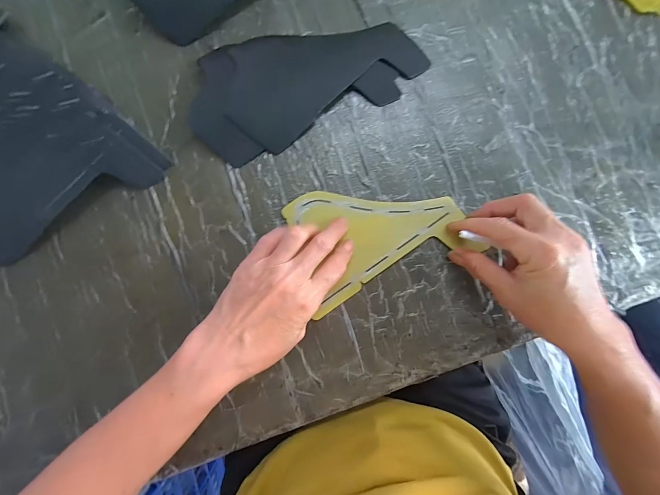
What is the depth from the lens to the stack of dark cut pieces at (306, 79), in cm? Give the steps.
Edge pixels: (191, 129), (404, 33)
Actual size across the view: about 22.8 cm
Apparent size = sqrt((404 - 191)^2 + (129 - 33)^2) = 234 px
Focal length: about 300 px
Distance = focal length * actual size / apparent size = 300 * 22.8 / 234 = 29.2 cm
